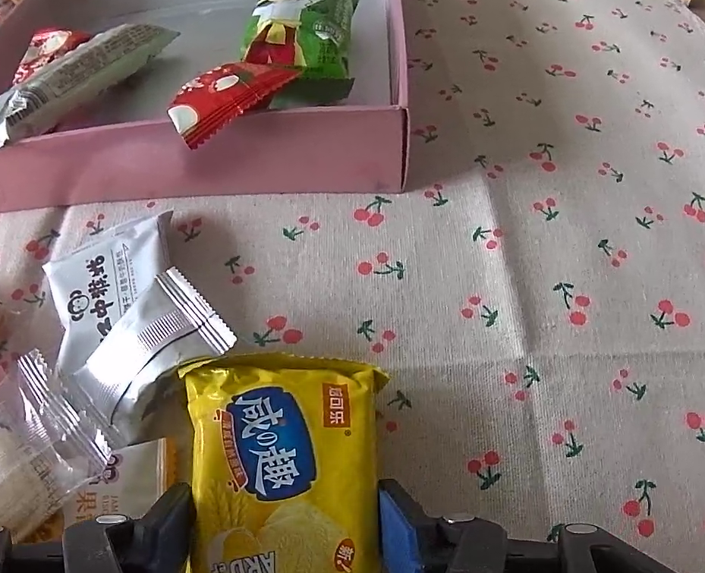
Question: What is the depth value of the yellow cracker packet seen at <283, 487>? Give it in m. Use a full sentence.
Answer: The distance from the camera to the yellow cracker packet seen at <283, 487> is 0.116 meters.

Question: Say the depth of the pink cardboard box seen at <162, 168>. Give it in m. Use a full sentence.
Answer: Judging by eye, the pink cardboard box seen at <162, 168> is 0.228 meters from the camera.

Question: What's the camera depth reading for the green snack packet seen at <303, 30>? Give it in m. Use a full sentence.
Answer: The distance from the camera to the green snack packet seen at <303, 30> comes out to 0.237 meters.

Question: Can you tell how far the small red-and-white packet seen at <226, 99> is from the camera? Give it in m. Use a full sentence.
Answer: From the viewpoint of this photo, the small red-and-white packet seen at <226, 99> is 0.200 meters away.

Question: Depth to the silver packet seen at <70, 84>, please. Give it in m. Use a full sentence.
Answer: The silver packet seen at <70, 84> appears at a camera distance of 0.243 meters.

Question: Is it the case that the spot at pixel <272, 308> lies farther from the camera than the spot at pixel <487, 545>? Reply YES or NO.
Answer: YES

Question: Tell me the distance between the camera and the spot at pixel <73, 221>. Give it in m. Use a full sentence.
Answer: The spot at pixel <73, 221> is at a depth of 0.242 meters.

